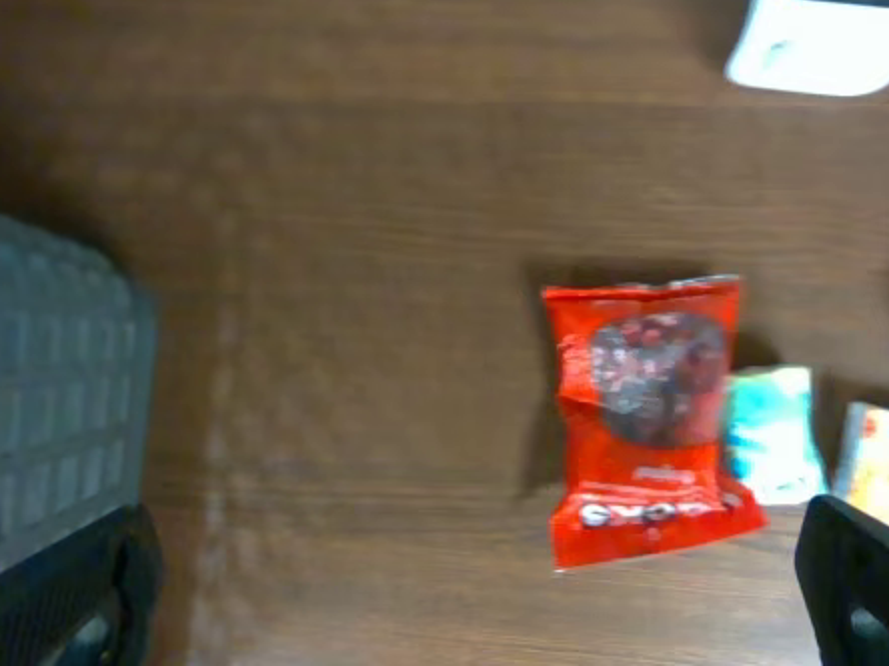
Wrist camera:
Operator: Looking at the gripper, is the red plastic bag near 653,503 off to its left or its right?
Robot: right
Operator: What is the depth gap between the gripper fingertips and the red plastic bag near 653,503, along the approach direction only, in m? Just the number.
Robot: 0.203
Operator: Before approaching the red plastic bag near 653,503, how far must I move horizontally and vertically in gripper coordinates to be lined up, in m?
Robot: right: 0.092 / down: 0.182
